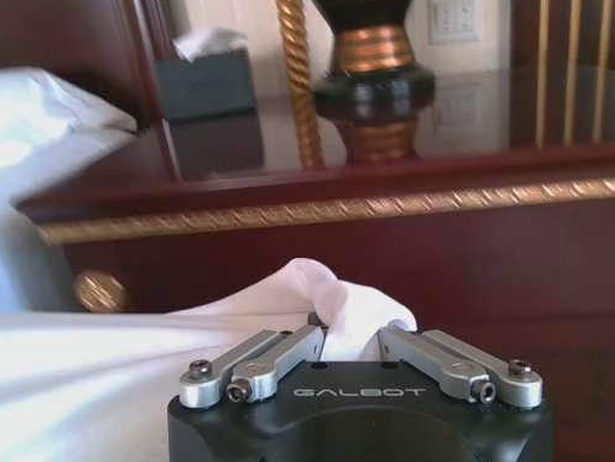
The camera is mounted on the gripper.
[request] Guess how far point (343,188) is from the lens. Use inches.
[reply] 16.9 inches
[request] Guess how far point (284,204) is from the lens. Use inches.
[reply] 17.4 inches
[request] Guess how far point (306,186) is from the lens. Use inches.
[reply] 17.1 inches
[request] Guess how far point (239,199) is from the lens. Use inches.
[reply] 17.5 inches
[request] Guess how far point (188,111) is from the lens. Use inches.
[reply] 29.7 inches
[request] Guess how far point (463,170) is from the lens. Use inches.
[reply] 16.2 inches
